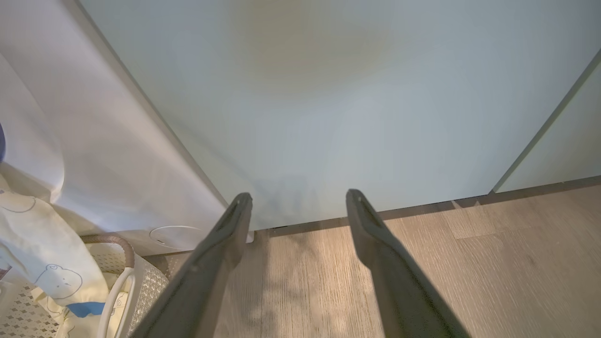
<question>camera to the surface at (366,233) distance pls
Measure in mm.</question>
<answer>82 mm.</answer>
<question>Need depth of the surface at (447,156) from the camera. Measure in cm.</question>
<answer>The camera is 29.3 cm from the surface at (447,156).</answer>
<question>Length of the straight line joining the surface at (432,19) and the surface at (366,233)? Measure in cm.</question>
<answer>roughly 17.2 cm</answer>
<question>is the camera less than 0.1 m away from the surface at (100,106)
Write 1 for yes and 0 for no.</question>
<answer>0</answer>
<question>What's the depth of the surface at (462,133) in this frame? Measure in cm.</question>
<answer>26.2 cm or so.</answer>
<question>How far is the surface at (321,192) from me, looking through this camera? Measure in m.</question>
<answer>About 0.327 m.</answer>
